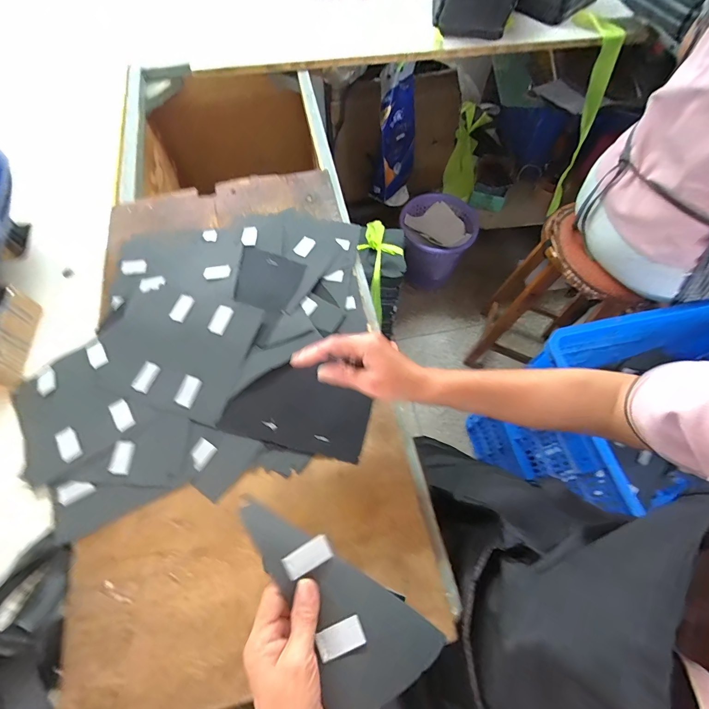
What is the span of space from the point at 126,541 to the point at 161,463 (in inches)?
3.46

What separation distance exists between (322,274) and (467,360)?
2.942 ft

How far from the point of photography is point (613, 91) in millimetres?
1030

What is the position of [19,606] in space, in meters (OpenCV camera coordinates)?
(-0.359, 0.270, 0.379)

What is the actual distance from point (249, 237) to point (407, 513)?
48.5 cm

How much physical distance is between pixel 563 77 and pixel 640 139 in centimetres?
82.3

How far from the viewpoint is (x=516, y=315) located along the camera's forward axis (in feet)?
3.521

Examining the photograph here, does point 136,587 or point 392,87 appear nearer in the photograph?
point 136,587

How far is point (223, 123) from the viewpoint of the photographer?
0.974 m

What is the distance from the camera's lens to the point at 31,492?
426 mm

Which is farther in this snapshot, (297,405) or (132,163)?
(132,163)

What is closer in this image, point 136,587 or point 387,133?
point 136,587

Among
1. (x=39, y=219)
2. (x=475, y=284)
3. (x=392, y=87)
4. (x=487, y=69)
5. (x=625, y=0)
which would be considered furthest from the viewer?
(x=487, y=69)

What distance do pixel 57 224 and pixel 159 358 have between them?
1.289 ft

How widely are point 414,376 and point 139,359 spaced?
37.8 centimetres

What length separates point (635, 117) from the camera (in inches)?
43.98

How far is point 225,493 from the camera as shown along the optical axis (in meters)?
0.423

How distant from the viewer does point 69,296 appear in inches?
21.92

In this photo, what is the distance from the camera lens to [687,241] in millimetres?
625

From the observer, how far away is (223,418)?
0.440 meters

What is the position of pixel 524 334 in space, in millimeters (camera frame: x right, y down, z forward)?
(675, -78, 1403)

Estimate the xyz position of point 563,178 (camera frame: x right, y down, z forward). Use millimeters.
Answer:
(694, -584, 1175)

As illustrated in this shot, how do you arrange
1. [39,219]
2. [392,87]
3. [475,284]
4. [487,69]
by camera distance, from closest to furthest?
[39,219] → [392,87] → [475,284] → [487,69]
